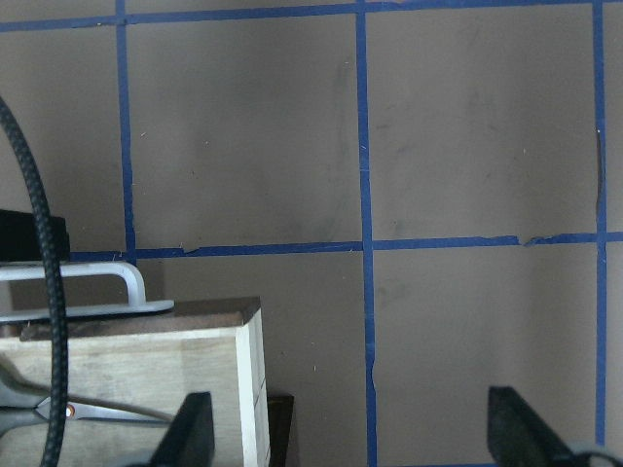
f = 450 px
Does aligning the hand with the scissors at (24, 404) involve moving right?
no
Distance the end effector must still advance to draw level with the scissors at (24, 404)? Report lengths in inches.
6.8 inches
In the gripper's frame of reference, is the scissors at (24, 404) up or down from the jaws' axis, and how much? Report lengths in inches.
3.5 inches down
